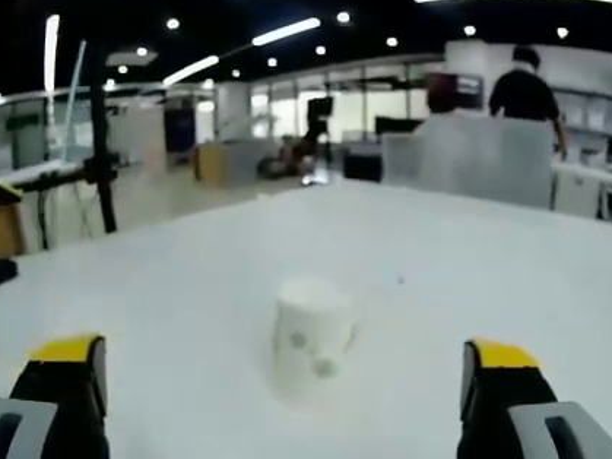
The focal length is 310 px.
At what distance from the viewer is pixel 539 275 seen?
355 mm

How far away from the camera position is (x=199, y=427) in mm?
171

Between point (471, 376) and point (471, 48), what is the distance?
17.806ft

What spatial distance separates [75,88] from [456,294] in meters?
0.696

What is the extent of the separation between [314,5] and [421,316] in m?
4.450

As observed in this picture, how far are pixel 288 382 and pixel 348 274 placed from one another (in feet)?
0.706

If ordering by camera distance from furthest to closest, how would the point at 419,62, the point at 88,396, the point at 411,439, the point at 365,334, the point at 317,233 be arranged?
the point at 419,62 > the point at 317,233 > the point at 365,334 > the point at 411,439 > the point at 88,396

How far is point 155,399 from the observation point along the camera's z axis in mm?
187

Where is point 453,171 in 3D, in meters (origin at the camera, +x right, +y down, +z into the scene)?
(0.476, -0.176, 0.904)

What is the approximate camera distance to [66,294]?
12.31 inches

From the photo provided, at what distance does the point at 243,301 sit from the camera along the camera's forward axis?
0.337 meters

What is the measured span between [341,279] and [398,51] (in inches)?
231.65

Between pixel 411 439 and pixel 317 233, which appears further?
pixel 317 233

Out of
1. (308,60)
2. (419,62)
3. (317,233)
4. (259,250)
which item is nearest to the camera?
(259,250)

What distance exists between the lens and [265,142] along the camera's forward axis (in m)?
5.602

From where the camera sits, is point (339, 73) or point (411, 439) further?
point (339, 73)

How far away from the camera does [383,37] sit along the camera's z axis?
4.558 meters

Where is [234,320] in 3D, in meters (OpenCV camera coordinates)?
(-0.071, 0.094, 0.302)

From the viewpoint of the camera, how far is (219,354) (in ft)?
0.819

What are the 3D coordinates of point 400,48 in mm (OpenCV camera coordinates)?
(1839, -3301, 4878)

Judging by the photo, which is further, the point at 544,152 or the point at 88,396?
the point at 544,152

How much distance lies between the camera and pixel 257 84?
17.587ft

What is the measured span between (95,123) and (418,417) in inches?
31.50
